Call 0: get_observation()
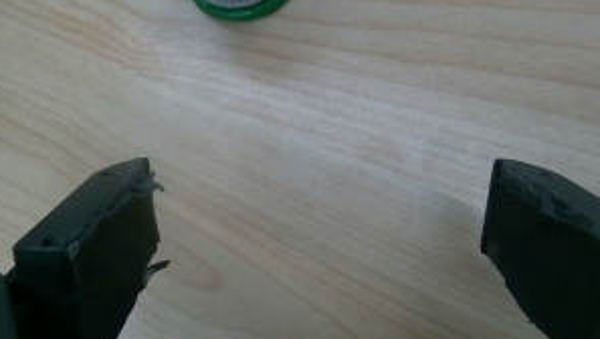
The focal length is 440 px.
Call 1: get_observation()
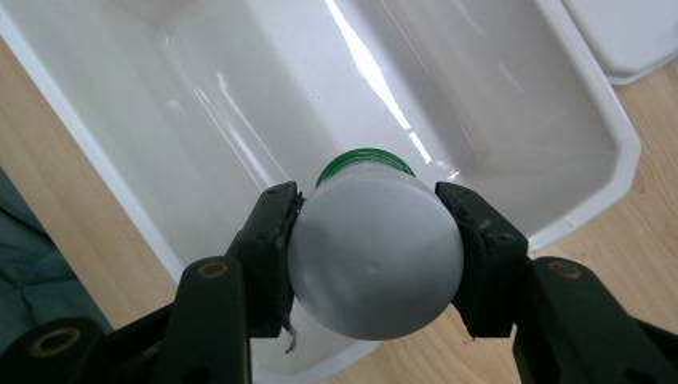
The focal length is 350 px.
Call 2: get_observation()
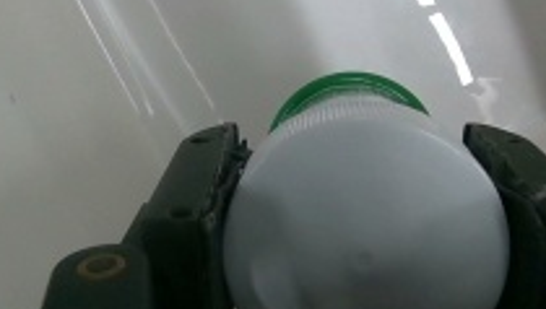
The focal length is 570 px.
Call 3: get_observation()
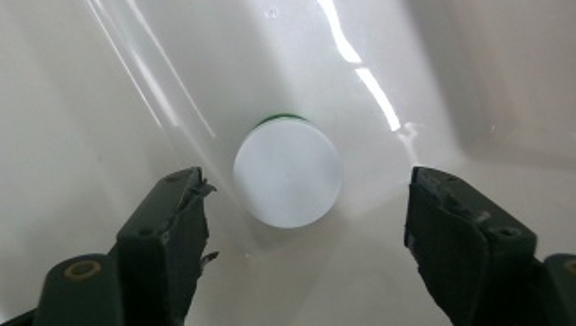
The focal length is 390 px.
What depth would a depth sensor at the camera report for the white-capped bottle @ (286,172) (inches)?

Around 5.4 in.

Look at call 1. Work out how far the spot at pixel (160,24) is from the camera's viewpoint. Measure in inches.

Around 9.8 in.

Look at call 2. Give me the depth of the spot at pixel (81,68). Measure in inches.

Around 7.4 in.

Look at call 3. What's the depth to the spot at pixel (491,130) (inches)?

Around 7.6 in.

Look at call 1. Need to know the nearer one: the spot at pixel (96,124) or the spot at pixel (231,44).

The spot at pixel (96,124).

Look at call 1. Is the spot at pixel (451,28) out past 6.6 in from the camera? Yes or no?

Yes.

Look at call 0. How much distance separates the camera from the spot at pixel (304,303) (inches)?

Around 4.7 in.

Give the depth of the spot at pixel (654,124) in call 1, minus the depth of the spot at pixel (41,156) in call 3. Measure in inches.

5.2 in.

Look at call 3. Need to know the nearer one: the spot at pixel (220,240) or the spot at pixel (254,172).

The spot at pixel (254,172).

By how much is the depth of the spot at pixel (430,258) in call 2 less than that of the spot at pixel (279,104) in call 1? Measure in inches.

7.0 in.

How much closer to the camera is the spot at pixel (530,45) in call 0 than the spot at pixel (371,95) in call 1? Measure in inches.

4.9 in.

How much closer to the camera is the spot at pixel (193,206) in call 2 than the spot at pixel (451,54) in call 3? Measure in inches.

4.3 in.

